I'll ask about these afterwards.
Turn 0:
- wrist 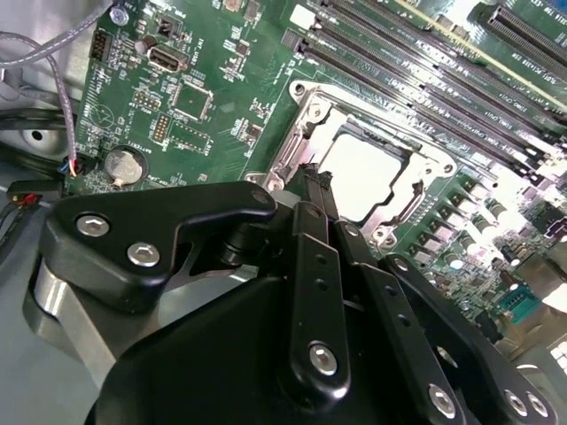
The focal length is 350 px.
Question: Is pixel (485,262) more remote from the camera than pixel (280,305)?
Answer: Yes

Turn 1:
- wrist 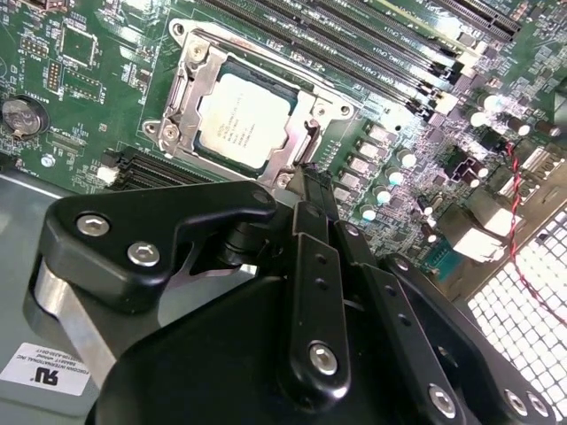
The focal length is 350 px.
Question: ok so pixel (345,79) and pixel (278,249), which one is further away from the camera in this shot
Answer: Pixel (345,79)

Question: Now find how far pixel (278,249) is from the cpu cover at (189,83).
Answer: 11.5 cm

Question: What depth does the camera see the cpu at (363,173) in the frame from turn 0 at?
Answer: 18.8 cm

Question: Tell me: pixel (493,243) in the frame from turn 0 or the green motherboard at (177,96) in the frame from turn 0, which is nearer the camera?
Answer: The green motherboard at (177,96) in the frame from turn 0

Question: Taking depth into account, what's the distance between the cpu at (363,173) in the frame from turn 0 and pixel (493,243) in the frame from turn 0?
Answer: 10.5 cm

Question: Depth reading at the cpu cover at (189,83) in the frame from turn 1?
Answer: 18.0 cm

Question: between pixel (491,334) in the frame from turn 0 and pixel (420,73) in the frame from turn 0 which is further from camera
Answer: Pixel (491,334) in the frame from turn 0

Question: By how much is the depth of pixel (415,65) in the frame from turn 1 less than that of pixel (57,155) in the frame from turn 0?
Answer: 3.5 cm

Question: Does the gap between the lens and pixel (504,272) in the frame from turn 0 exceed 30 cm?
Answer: No

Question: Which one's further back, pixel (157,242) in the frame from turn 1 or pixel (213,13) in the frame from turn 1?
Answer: Pixel (213,13) in the frame from turn 1

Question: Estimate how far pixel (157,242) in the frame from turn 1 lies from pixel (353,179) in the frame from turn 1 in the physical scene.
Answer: 14.6 cm

